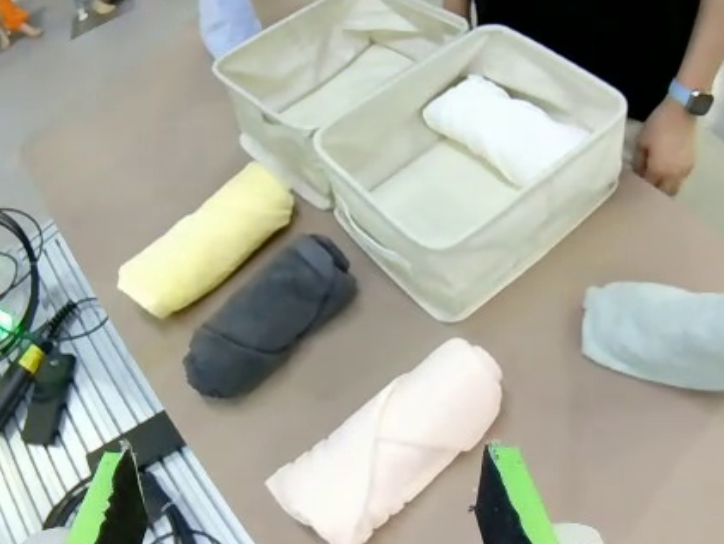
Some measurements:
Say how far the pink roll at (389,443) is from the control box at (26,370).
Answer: It's about 66.4 cm.
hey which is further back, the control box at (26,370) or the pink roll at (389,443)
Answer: I'd go with the control box.
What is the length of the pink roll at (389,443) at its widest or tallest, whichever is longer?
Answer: Best guess, 22.0 cm.
